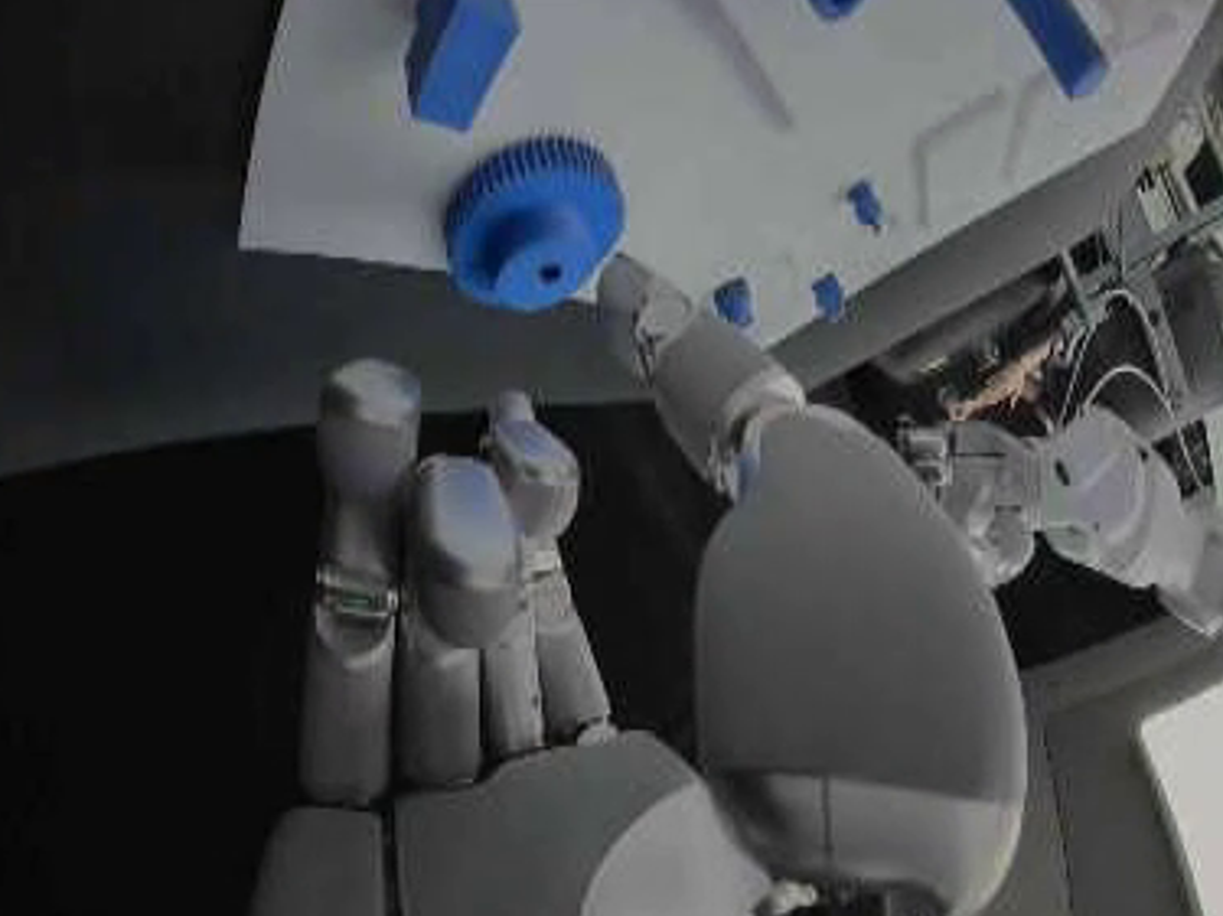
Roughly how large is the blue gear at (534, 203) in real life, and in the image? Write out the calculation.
Real size ≈ 4.7 cm
Endpoints: (534, 138), (534, 308)
Size in pixels = 308 − 138 = 170 px
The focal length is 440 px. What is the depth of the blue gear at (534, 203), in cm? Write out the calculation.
Distance = focal length × real size / size in pixels = 440 × 4.7 / 170 = 12.2 cm
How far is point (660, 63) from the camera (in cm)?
9.9
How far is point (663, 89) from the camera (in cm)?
10.8
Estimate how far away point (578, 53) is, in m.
0.090
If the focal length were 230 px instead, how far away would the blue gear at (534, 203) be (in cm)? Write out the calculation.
Distance = focal length × real size / size in pixels = 230 × 4.7 / 170 = 6.4 cm
